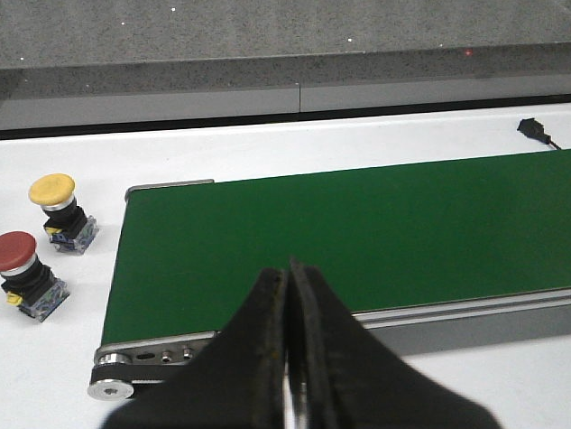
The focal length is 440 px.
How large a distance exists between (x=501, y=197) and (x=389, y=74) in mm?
239

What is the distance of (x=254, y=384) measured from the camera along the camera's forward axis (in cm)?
6.6

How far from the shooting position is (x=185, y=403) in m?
0.062

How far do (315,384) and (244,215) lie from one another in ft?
1.017

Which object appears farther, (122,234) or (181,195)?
(181,195)

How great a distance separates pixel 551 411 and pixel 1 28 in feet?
2.392

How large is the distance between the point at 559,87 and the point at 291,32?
373 millimetres

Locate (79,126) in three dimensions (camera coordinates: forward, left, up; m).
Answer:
(0.577, 0.268, 0.114)

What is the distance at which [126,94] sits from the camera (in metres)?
0.544

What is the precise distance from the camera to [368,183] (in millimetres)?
404

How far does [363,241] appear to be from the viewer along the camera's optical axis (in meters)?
0.358

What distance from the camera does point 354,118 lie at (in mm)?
595

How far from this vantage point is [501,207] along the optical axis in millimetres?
382

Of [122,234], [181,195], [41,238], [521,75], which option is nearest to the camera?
[122,234]

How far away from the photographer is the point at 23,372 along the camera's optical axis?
357 millimetres

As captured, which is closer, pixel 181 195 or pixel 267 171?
pixel 181 195

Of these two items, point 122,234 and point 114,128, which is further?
point 114,128

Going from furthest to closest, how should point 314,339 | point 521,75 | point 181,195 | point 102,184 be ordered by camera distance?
point 521,75, point 102,184, point 181,195, point 314,339

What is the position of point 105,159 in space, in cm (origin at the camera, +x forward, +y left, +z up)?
(53.9, 22.0, 6.7)

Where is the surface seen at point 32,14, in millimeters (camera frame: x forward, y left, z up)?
(603, 349, 275)

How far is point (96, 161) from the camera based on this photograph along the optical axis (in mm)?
537

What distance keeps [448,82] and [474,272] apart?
13.06 inches

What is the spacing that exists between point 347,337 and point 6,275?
348mm
